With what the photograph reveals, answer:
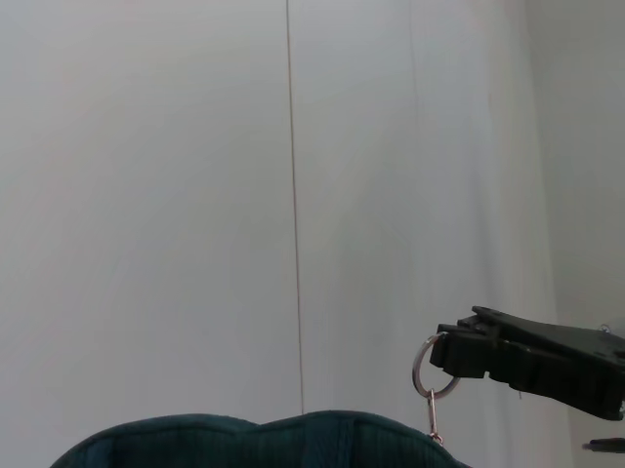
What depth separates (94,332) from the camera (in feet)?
1.511

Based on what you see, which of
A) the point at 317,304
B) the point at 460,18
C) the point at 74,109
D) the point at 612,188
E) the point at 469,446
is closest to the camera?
the point at 74,109

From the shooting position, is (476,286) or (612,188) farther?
(612,188)

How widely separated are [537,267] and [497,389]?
1.275ft

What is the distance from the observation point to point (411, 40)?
970 millimetres

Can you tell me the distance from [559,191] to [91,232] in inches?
49.30

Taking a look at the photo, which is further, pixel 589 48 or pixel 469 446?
pixel 589 48

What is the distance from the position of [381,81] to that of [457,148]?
25.8 cm

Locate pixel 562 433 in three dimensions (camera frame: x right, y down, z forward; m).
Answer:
(0.564, 0.435, 1.324)

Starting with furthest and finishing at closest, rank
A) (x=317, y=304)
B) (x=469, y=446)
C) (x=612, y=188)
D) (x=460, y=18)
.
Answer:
(x=612, y=188), (x=460, y=18), (x=469, y=446), (x=317, y=304)

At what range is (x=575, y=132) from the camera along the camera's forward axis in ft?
4.705

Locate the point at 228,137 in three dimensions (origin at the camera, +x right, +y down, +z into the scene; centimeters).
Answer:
(-7.9, -10.0, 60.2)

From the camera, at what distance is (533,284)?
4.255ft

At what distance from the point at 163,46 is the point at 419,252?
0.499 m

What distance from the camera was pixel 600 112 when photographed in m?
1.403

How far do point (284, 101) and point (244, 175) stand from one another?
12.1 centimetres

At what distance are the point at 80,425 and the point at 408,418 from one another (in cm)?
49.0

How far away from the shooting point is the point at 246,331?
0.590 m

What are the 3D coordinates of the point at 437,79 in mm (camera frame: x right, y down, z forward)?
(227, -272, 1031)

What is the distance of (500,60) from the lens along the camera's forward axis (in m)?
1.312

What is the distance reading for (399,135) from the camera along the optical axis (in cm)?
89.6

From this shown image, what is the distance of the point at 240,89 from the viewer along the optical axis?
0.627 metres

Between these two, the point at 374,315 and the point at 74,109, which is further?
the point at 374,315
